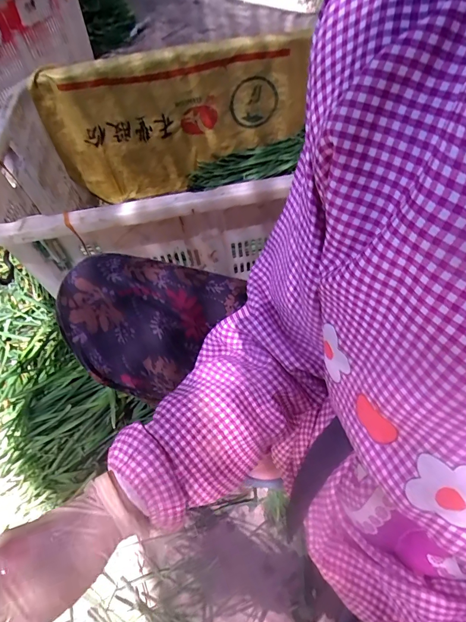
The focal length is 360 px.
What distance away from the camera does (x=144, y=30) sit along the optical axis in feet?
5.924

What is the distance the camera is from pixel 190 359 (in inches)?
14.67

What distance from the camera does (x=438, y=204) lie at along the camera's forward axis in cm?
15.4

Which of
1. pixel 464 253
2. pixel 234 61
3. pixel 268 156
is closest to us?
pixel 464 253

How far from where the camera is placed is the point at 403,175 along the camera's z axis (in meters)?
0.169

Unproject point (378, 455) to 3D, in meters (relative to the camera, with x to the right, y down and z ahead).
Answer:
(0.091, 0.091, 0.228)

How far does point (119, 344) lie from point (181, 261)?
0.275 metres

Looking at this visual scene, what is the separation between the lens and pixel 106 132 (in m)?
0.804

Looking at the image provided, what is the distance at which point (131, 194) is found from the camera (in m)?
0.925

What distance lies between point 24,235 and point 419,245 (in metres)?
0.473

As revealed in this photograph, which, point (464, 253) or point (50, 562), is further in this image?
point (50, 562)

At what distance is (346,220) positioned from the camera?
0.629ft

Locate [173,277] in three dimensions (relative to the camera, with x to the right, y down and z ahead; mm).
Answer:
(-63, -35, 385)

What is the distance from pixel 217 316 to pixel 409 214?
0.242 m

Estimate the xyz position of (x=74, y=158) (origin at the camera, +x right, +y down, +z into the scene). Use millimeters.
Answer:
(-351, -338, 809)

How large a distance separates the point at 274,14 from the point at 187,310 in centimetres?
232.5

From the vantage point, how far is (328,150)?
0.615 feet

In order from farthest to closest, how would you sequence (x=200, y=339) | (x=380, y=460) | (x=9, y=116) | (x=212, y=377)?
(x=9, y=116), (x=200, y=339), (x=212, y=377), (x=380, y=460)

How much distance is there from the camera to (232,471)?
0.318 metres

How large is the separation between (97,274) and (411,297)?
292 mm

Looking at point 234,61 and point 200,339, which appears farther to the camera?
point 234,61

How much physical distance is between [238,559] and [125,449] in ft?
1.317

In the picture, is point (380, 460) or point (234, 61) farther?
point (234, 61)
